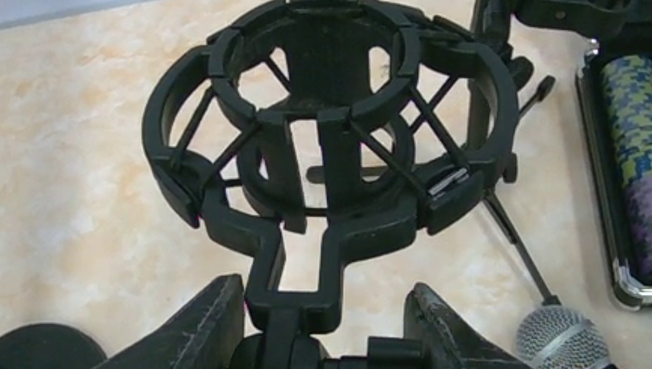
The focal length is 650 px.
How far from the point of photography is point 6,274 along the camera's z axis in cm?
49.3

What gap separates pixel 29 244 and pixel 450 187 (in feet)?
1.467

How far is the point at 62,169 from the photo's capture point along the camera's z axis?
0.547m

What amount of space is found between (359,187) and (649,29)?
0.446 meters

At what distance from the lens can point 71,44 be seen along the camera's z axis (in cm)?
63.4

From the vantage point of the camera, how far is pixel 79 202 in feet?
1.722

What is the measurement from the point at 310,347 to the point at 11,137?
1.761ft

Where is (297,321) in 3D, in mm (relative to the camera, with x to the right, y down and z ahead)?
(-5, 26, 122)

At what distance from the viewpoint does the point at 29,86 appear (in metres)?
0.607

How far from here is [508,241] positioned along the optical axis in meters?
0.465

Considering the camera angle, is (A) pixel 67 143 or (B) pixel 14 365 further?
(A) pixel 67 143

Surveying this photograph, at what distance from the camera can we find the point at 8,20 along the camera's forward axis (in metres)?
0.689

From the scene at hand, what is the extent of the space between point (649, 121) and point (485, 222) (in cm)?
13.1

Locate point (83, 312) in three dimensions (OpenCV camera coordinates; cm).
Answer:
(-17.7, 9.4, 46.8)

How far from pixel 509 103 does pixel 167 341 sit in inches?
3.94

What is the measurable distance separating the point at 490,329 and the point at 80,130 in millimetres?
381

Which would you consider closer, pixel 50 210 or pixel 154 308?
pixel 154 308

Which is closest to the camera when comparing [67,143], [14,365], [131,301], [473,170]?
[473,170]

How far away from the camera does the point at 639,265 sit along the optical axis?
409 millimetres

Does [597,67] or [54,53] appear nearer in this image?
[597,67]

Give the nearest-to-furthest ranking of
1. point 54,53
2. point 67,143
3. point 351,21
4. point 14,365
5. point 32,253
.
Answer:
point 351,21 → point 14,365 → point 32,253 → point 67,143 → point 54,53

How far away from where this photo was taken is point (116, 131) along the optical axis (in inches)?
22.22

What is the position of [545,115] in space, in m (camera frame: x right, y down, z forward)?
(0.175, -0.055, 0.524)
